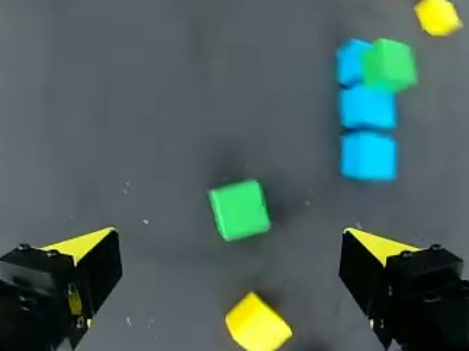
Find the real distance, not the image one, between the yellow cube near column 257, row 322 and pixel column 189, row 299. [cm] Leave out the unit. 5.3
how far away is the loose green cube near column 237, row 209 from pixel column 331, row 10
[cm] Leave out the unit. 19.6
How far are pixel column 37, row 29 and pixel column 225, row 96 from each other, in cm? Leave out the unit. 17.1
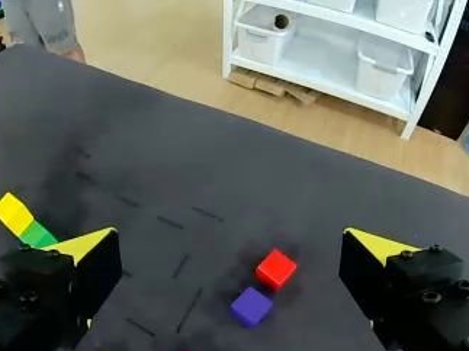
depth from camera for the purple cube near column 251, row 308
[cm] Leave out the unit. 28.0
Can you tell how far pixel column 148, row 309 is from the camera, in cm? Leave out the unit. 30.1
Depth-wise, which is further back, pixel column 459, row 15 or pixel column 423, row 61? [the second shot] pixel column 423, row 61
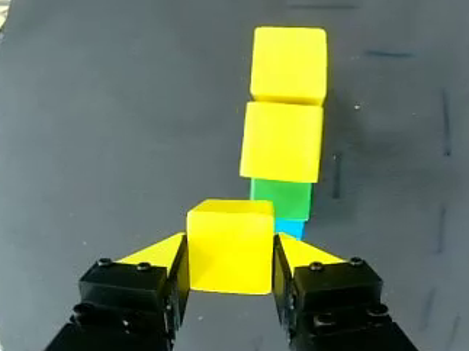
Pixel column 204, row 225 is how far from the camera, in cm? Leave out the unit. 9.9
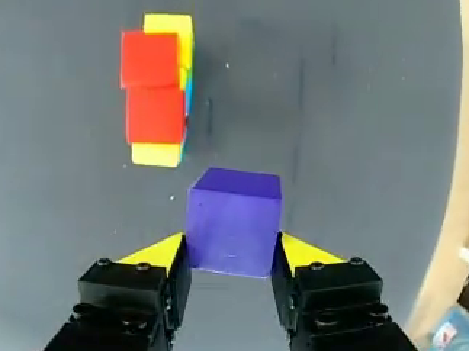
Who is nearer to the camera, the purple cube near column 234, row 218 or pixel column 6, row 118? purple cube near column 234, row 218
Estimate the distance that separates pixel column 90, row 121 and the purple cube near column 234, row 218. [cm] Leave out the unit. 22.5
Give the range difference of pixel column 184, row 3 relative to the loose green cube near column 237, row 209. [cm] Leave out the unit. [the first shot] 2.9
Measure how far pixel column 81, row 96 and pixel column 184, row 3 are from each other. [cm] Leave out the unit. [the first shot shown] 11.0
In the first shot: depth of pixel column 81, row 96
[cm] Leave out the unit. 20.1
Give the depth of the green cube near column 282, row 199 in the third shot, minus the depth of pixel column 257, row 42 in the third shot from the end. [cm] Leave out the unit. -137.9
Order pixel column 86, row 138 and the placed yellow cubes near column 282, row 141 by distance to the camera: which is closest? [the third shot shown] placed yellow cubes near column 282, row 141
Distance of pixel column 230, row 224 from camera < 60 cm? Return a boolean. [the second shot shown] True
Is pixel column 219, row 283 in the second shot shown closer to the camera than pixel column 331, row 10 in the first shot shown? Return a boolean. False
